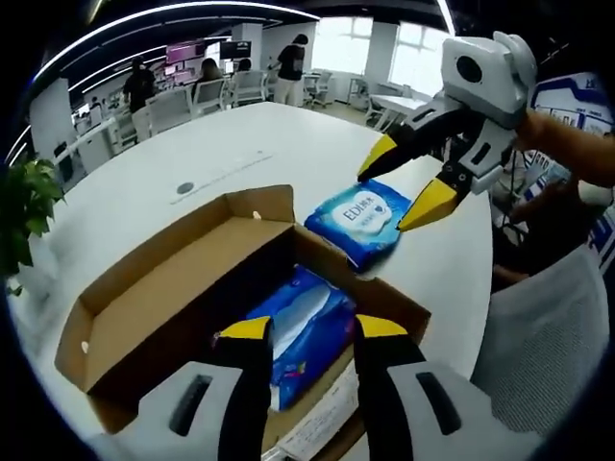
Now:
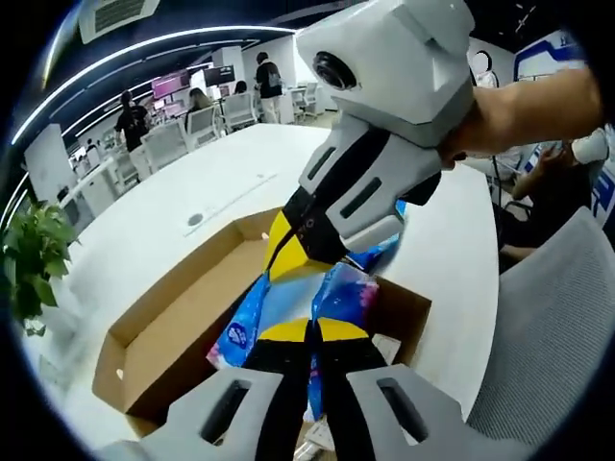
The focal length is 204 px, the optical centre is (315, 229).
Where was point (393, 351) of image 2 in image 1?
hidden
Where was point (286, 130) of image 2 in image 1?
[293, 112]
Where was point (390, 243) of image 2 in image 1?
[388, 245]
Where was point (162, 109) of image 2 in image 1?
[172, 76]
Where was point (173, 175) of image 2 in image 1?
[171, 140]
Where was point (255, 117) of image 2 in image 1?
[263, 96]
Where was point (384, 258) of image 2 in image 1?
[382, 260]
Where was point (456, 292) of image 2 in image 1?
[448, 304]
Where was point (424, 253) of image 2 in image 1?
[420, 258]
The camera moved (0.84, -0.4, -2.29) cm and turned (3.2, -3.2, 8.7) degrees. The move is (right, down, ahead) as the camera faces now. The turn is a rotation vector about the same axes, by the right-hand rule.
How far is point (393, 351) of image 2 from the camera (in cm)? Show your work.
In image 1: hidden, so can't triangulate
Depth ≈ 14.7 cm
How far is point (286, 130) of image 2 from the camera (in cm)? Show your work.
In image 1: (293, 112)
Lens distortion: too large to triangulate
Depth ≈ 86.2 cm
